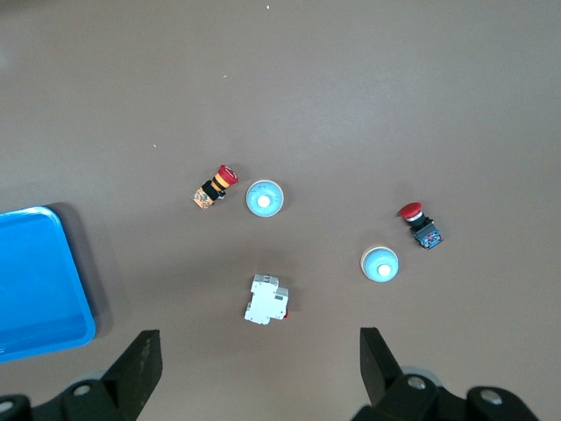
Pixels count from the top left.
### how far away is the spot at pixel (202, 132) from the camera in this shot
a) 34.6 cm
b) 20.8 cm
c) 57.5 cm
c

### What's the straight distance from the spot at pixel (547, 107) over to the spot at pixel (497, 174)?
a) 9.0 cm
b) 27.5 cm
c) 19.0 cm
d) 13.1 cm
d

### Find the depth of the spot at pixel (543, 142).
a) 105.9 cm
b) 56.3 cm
b

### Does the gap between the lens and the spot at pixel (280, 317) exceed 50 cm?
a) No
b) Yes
b

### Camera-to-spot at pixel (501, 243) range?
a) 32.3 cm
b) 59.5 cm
b

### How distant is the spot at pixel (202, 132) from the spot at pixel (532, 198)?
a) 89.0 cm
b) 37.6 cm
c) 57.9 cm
c

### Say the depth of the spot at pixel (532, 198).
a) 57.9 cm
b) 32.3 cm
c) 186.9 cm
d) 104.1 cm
a

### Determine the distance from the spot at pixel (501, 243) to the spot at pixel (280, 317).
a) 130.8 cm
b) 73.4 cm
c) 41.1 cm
c

